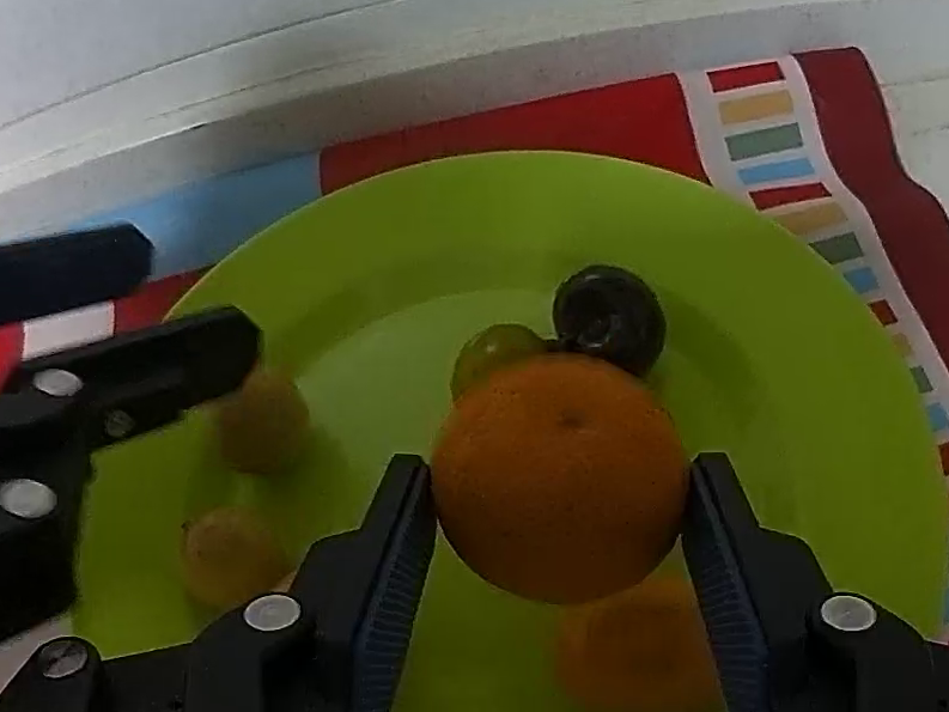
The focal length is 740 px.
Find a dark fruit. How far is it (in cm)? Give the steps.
Location: (609, 318)
Edges: (556, 296), (664, 334)
Span in the image = sqrt((664 - 556)**2 + (334 - 296)**2) = 114 px
Physical span ~ 2.8 cm
Depth = focal length * physical span / span in the image = 740 * 2.8 / 114 = 18.2 cm
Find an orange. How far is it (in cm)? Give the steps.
Location: (557, 464)
Edges: (432, 479), (686, 479)
Span in the image = 686 - 432 = 254 px
Physical span ~ 3.9 cm
Depth = focal length * physical span / span in the image = 740 * 3.9 / 254 = 11.4 cm
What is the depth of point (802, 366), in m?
0.18
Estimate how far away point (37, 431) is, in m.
0.09
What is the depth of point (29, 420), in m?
0.09
